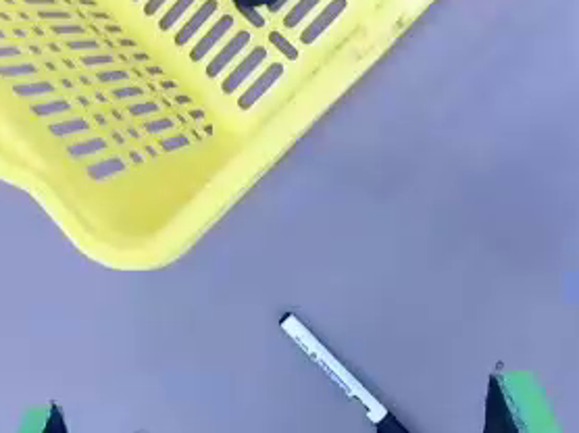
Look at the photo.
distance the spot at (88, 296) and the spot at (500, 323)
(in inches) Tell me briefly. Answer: The distance from the spot at (88, 296) to the spot at (500, 323) is 10.3 in.
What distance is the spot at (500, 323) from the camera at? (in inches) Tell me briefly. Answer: The spot at (500, 323) lies at roughly 17.3 in from the camera.
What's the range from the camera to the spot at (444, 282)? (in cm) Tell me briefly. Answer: The distance from the camera to the spot at (444, 282) is 44.0 cm.
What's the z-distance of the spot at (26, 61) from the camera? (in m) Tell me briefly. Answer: The z-distance from the camera to the spot at (26, 61) is 0.317 m.
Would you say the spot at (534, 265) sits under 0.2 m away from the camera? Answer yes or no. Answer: No
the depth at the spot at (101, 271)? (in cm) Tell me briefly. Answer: From where the picture was taken, the spot at (101, 271) is about 47.7 cm away.
